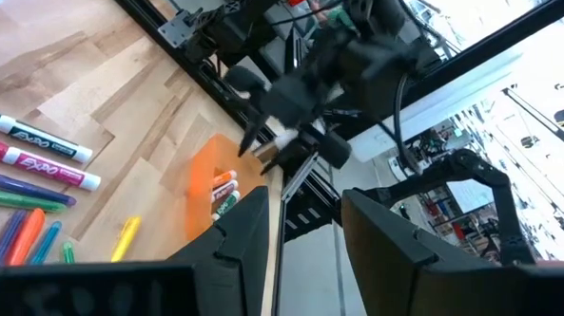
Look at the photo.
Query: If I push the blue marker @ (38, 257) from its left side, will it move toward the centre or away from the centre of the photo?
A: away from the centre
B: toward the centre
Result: B
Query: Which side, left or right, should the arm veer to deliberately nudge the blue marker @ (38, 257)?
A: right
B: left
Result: B
